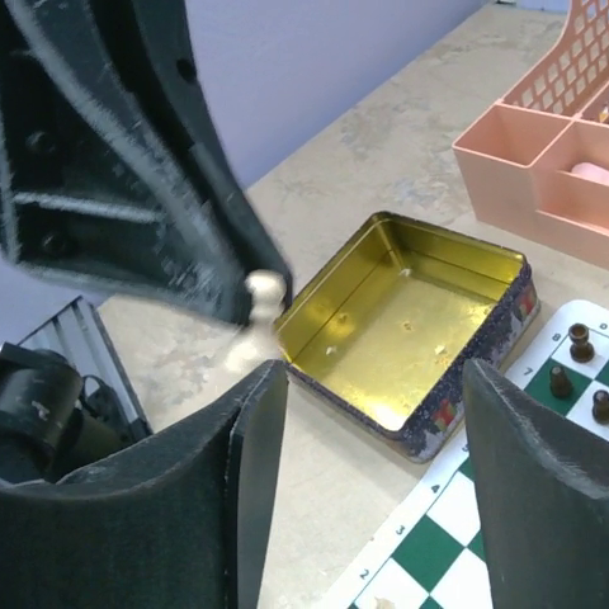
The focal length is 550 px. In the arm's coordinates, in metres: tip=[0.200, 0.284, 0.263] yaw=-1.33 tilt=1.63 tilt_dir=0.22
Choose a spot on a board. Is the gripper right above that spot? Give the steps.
Board: at (415, 570)
Where the gripper would land: (533, 607)
Error right in the picture ~ -0.071 m
Error up in the picture ~ 0.029 m
Picture right, in the arm's axes = (cos(yaw), sin(yaw)) = (cos(-1.33), sin(-1.33)) = (0.238, -0.971)
Picture up, in the arm's axes = (-sin(yaw), cos(yaw)) = (0.971, 0.238)
Move = error right * picture right + error up * picture up = -0.071 * (0.238, -0.971) + 0.029 * (0.971, 0.238) = (0.011, 0.076) m
Target = tip + move = (0.200, 0.284) + (0.011, 0.076) = (0.211, 0.360) m
Distance to move = sqrt(0.011**2 + 0.076**2) = 0.077 m
Lined up (within 0.02 m)? 0.077 >= 0.02, so no
